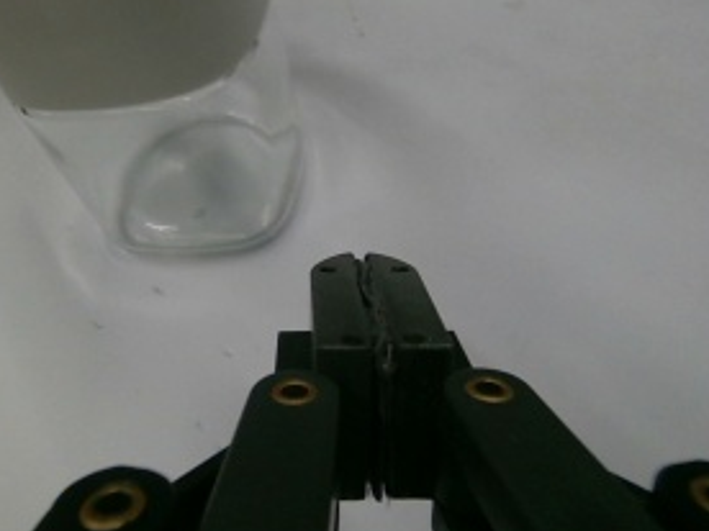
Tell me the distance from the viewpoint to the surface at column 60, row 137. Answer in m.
About 0.238 m.
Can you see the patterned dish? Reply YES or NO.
NO.
